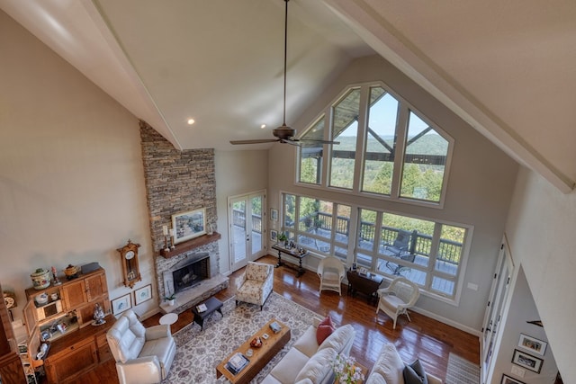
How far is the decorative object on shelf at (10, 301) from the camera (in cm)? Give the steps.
Edges: (5, 291), (11, 308)
Physical size: about 28.1 cm
Size in the image = sqrt((11 - 5)^2 + (308 - 291)^2) = 18 px
Focal length: about 260 px
Depth = focal length * physical size / size in the image = 260 * 28.1 / 18 = 405.9 cm
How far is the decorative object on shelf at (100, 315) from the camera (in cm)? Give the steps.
Edges: (98, 303), (97, 325)
Physical size: about 39.4 cm
Size in the image = sqrt((98 - 97)^2 + (325 - 303)^2) = 22 px
Depth = focal length * physical size / size in the image = 260 * 39.4 / 22 = 465.6 cm
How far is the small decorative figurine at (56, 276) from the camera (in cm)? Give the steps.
Edges: (52, 266), (58, 284)
Physical size: about 31.8 cm
Size in the image = sqrt((58 - 52)^2 + (284 - 266)^2) = 19 px
Depth = focal length * physical size / size in the image = 260 * 31.8 / 19 = 435.2 cm
